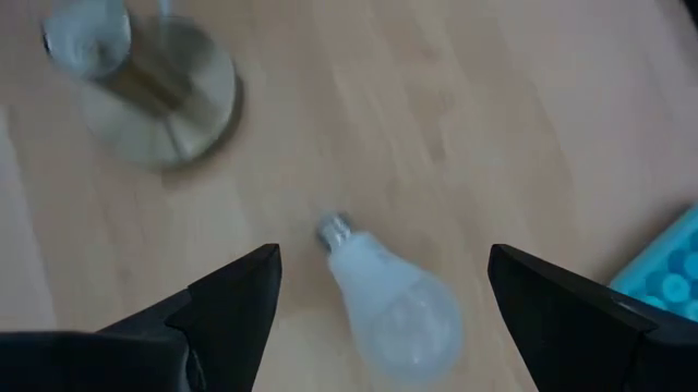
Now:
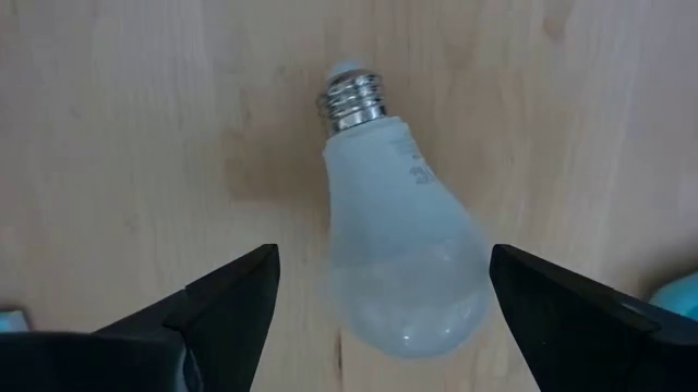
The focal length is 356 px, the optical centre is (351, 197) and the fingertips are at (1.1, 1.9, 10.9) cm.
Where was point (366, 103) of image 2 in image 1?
[342, 229]
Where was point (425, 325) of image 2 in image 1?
[422, 347]
